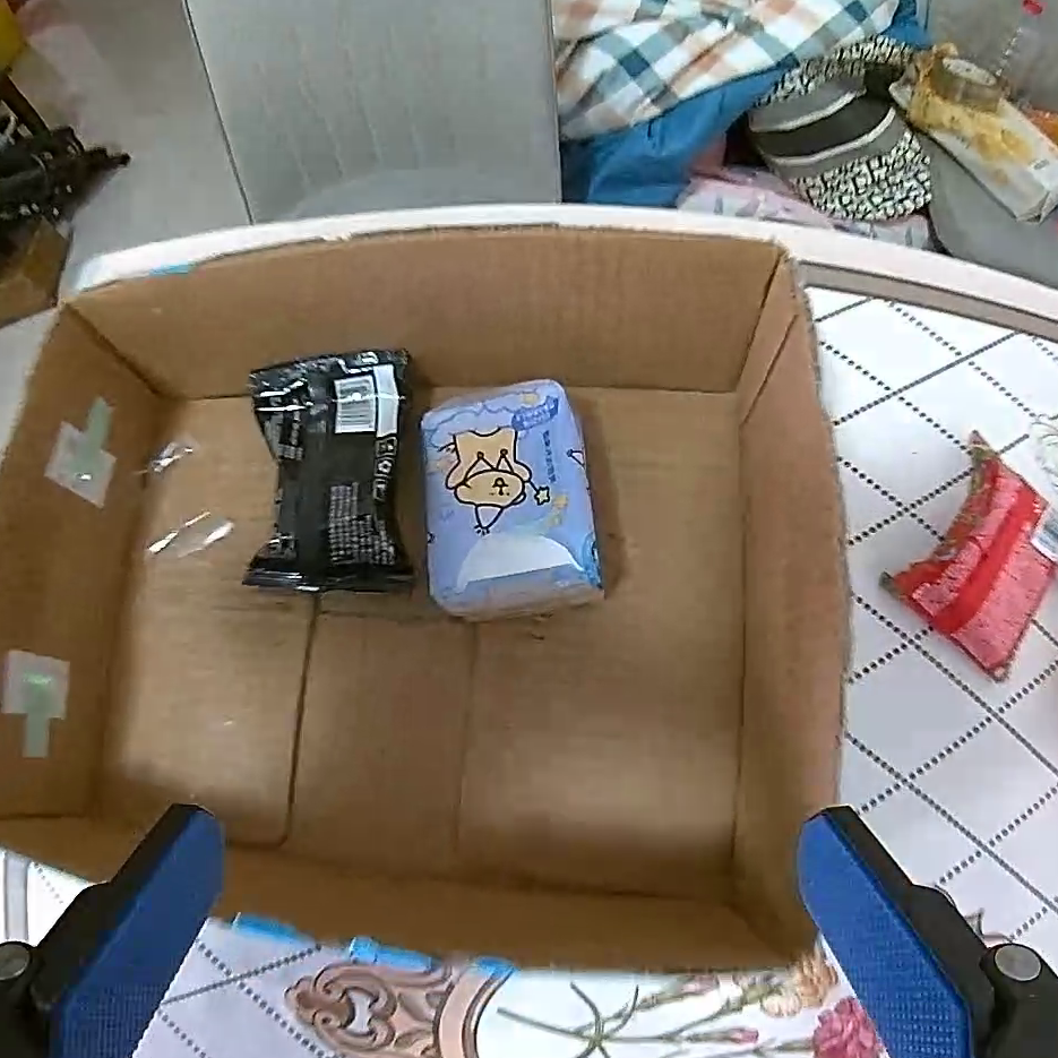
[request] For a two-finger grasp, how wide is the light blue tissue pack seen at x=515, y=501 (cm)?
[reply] 7.1 cm
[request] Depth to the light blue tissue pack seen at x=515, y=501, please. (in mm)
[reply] 286 mm
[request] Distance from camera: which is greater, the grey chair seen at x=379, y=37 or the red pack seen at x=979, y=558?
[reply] the grey chair
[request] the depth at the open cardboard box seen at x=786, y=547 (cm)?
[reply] 23.7 cm
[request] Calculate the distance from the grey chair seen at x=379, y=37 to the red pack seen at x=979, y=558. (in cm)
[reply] 71.1 cm
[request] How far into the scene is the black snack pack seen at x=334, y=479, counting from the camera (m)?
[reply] 0.308 m
